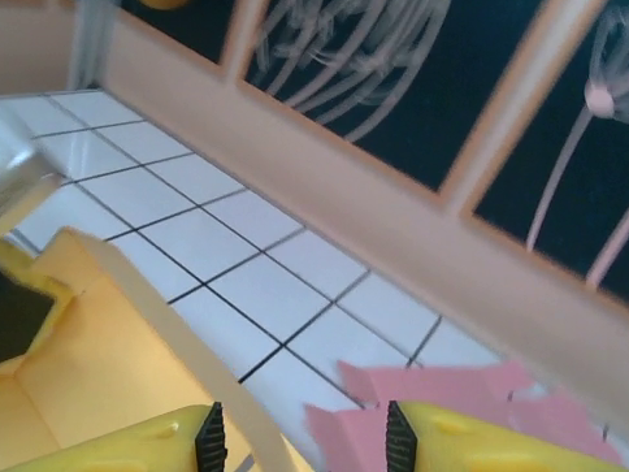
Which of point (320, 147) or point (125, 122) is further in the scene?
point (125, 122)

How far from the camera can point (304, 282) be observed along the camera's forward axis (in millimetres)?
565

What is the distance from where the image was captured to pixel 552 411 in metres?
0.528

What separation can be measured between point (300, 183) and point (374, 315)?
0.732 feet

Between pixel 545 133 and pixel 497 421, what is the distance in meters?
0.292

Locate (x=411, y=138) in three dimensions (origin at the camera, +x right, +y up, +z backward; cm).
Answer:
(11.3, 11.4, -60.6)

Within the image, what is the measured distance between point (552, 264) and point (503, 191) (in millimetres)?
95

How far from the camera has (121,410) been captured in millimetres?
268

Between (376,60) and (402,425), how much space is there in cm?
57.0

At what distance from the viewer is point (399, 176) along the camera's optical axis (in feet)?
2.053

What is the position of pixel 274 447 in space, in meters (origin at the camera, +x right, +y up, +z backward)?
(-0.018, -0.095, -0.228)

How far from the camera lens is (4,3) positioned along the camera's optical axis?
0.661 metres

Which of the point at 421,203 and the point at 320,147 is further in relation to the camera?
the point at 320,147

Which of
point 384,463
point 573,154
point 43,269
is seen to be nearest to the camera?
point 43,269

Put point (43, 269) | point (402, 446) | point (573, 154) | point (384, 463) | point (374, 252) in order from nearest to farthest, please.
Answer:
point (402, 446), point (43, 269), point (384, 463), point (573, 154), point (374, 252)

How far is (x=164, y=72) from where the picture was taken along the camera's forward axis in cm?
76.2

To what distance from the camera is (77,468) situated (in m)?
0.067

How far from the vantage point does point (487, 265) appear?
601 millimetres

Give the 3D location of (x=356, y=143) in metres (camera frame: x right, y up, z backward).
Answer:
(0.052, 0.114, -0.641)

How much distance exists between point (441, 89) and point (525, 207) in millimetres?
159

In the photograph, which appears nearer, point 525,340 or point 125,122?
point 525,340

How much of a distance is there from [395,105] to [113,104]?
420 millimetres

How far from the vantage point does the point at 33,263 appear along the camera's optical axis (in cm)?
26.7
